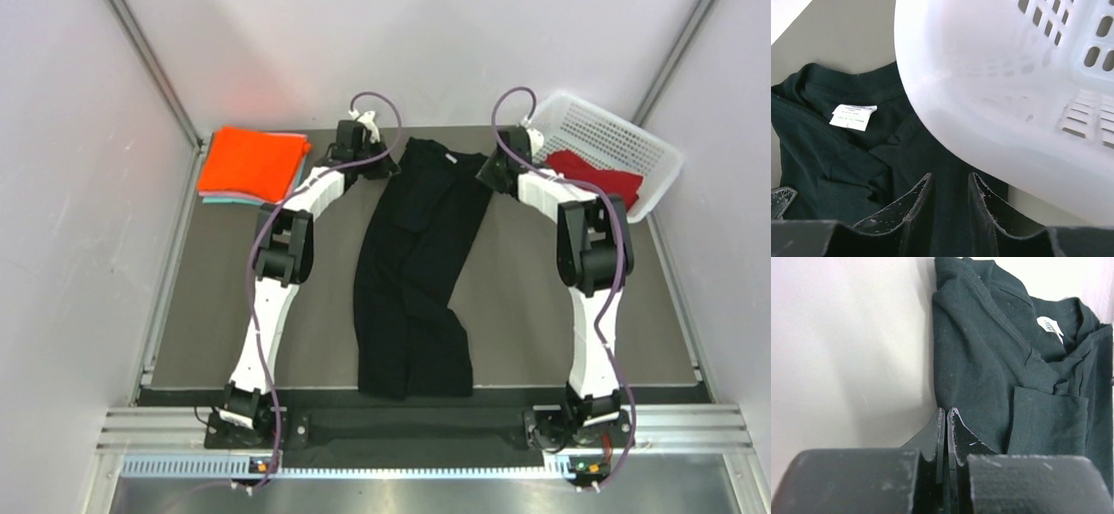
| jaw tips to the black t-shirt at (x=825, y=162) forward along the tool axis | 6 cm |
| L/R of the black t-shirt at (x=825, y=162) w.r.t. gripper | Left |
